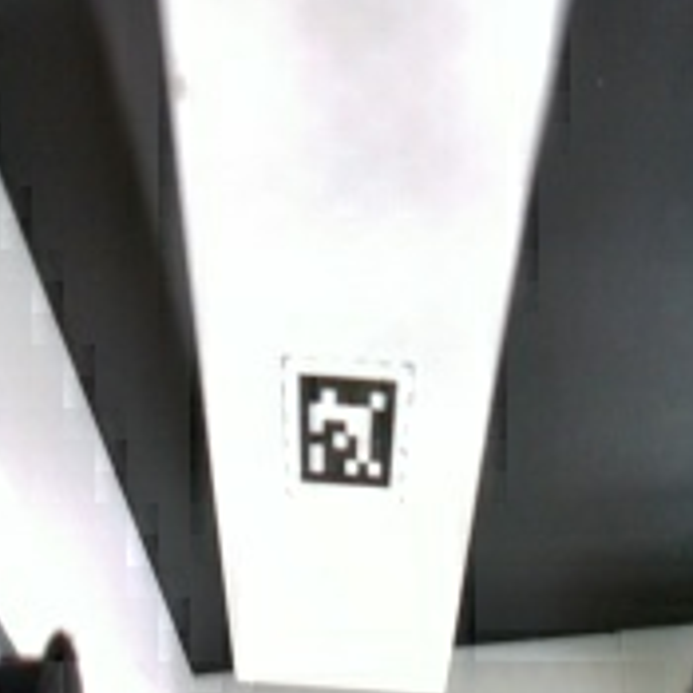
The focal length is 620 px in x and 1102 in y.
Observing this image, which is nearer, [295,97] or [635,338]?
[295,97]

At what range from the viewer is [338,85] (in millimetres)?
98

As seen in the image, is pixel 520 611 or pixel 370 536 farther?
pixel 520 611

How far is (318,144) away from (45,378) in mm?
91

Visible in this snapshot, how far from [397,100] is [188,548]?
0.131 m

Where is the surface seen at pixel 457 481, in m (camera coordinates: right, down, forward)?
(0.024, 0.017, 0.136)

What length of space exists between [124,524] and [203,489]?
0.025 metres

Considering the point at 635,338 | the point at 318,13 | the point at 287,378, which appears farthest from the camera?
the point at 635,338

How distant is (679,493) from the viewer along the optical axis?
0.181m

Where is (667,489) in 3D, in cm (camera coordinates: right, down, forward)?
(9.3, 2.3, 18.0)

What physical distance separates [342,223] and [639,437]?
0.349ft

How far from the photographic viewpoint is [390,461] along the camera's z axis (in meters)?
0.134

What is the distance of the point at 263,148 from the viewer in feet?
0.340

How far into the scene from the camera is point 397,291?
11.4cm

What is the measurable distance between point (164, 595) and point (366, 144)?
14.3cm

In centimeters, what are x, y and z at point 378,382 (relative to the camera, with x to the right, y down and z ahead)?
(0.6, 0.4, 12.4)

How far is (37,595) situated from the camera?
0.515 feet

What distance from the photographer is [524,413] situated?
17.0 cm

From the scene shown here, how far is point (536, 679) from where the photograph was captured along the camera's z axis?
210mm

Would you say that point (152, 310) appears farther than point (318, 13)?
Yes

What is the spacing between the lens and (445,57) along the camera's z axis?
0.095m

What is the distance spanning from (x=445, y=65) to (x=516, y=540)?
0.392 ft

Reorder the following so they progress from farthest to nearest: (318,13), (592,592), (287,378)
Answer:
(592,592) → (287,378) → (318,13)
